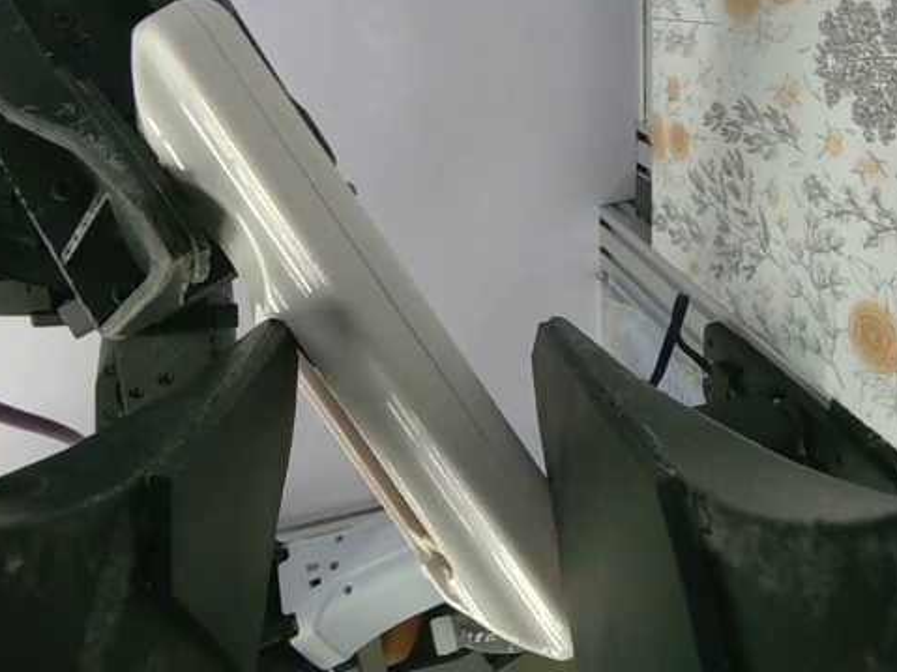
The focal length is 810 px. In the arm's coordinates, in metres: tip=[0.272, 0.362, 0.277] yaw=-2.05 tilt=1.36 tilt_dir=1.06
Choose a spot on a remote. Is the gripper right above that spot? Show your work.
Remote: pixel (341, 289)
Going straight down, the gripper lands: right of the image
Error right in the image ≈ 0.004 m
Error up in the image ≈ 0.021 m
Image right, in the arm's axes = (cos(yaw), sin(yaw)) = (cos(-2.05), sin(-2.05)) = (-0.461, -0.887)
Image up, in the arm's axes = (-sin(yaw), cos(yaw)) = (0.887, -0.461)
Move = error right × image right + error up × image up = 0.004 × (-0.461, -0.887) + 0.021 × (0.887, -0.461) = (0.017, -0.013) m
Goal = tip + move = (0.272, 0.362) + (0.017, -0.013) = (0.289, 0.349) m
Length of the move = √(0.017² + (-0.013)²) = 0.021 m
Lined up (within 0.02 m)? 0.021 ≥ 0.02, so no
